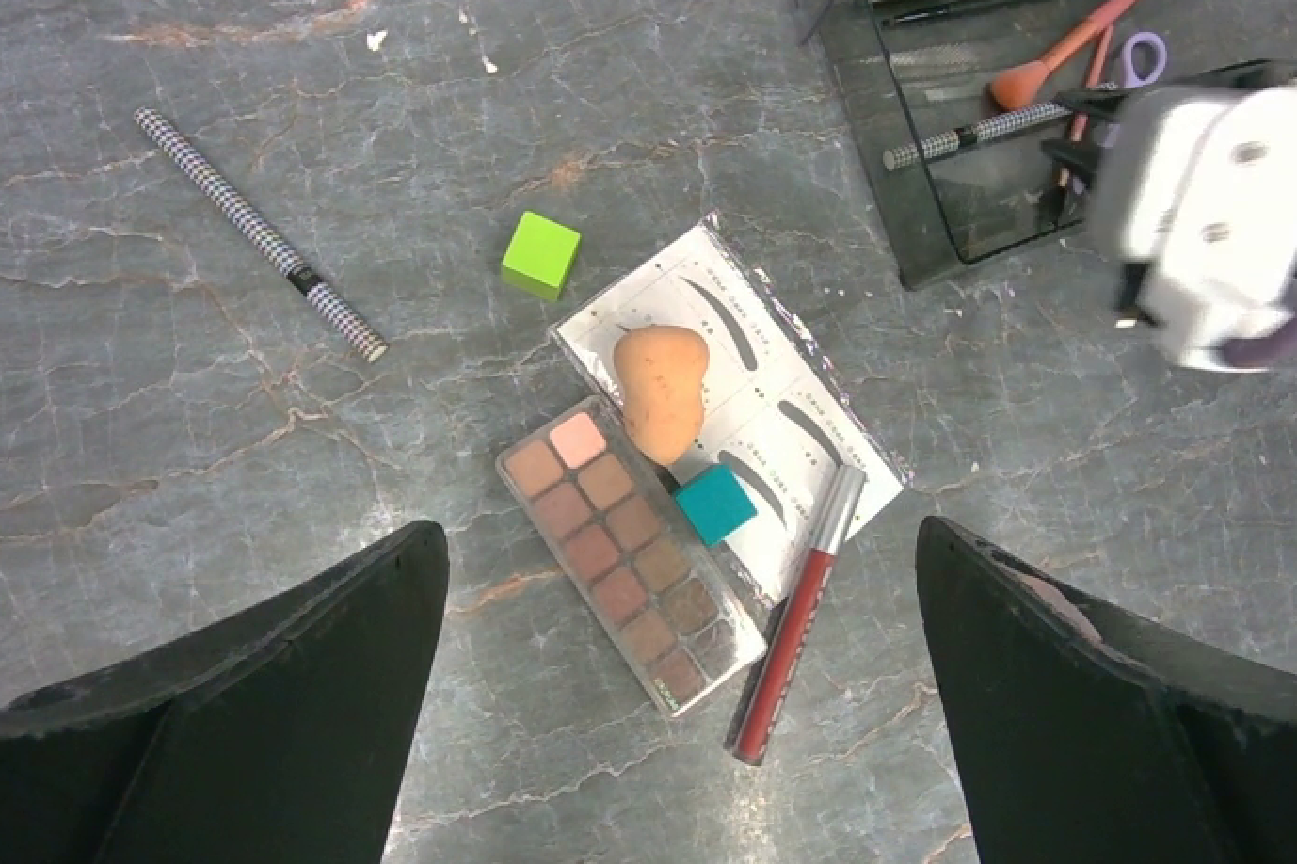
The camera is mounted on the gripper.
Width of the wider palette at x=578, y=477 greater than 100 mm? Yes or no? no
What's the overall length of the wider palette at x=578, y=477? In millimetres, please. about 128 mm
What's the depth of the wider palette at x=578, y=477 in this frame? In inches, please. about 13.2 in
